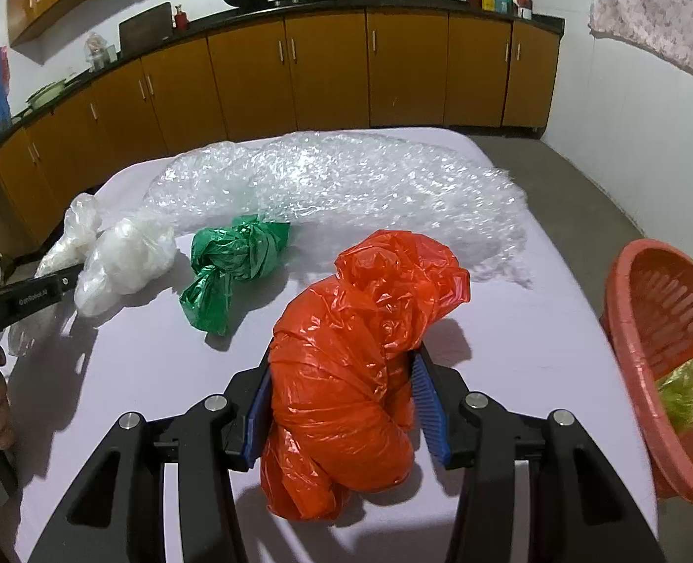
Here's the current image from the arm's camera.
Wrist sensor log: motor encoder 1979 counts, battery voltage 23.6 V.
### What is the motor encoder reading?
The motor encoder reads 1979 counts.

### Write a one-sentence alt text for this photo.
Crumpled plastic bags and bubble wrap lie on a pale table in a kitchen, with a robot gripper in the foreground.

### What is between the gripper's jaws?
A bunched-up red-orange plastic bag

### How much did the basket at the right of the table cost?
I can't tell what the basket cost from a photo.

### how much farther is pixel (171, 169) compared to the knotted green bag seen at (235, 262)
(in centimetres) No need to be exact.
7 centimetres

